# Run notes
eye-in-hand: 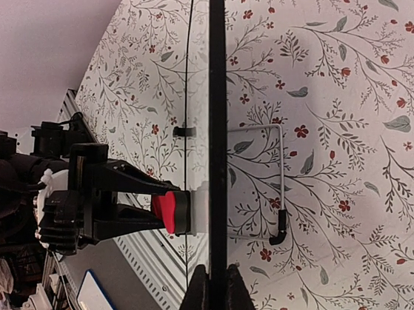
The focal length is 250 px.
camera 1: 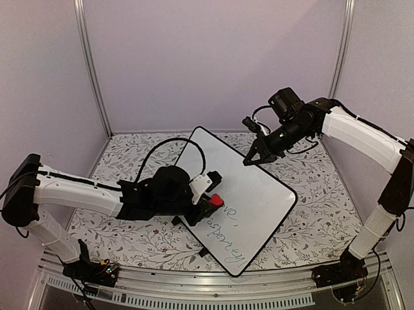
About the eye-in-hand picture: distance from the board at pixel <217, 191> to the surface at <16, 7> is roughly 693mm
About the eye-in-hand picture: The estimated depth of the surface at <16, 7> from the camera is 423mm.
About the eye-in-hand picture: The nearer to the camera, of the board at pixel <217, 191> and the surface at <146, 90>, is the board at pixel <217, 191>.
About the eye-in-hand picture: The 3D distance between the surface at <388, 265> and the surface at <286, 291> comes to 136mm.
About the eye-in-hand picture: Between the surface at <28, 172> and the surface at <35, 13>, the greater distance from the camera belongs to the surface at <35, 13>.
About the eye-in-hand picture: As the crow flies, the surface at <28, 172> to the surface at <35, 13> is 515mm.
